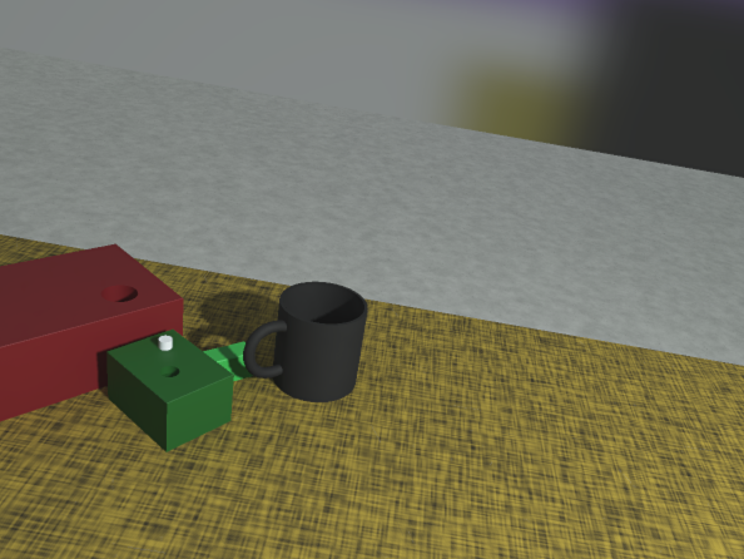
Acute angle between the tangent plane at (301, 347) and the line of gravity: 0°
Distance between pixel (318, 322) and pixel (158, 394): 0.19 m
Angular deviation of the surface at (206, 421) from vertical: 0°
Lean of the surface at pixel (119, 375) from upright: 0°
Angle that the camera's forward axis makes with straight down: 63°
